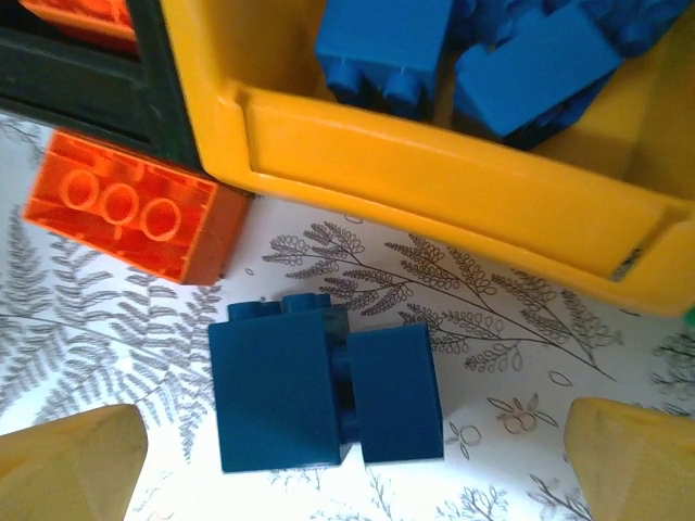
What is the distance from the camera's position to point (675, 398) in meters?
0.115

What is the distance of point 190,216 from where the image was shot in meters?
0.129

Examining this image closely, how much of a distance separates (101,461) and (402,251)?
0.093 meters

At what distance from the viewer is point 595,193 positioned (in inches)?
3.25

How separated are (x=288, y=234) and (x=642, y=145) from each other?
107mm

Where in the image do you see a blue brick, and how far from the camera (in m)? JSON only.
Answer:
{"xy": [320, 391], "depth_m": 0.104}

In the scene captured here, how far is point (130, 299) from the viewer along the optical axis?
152mm

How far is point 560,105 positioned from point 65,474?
0.127 metres

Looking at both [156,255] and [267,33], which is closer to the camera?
[267,33]

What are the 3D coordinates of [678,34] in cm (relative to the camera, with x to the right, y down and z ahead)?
(9.0, -6.2, 11.6)

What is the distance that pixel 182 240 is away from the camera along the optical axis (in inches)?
5.10

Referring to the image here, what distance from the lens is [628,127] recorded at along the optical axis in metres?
0.120

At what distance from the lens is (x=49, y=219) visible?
0.454 feet

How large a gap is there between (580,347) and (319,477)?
0.289 feet

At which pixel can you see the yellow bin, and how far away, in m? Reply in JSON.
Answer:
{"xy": [434, 195], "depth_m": 0.096}

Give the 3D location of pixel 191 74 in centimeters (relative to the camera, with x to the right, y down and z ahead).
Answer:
(-3.5, -4.1, 9.3)

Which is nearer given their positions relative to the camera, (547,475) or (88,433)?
(88,433)

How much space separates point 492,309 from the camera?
127mm

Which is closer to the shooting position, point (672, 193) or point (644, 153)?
point (672, 193)
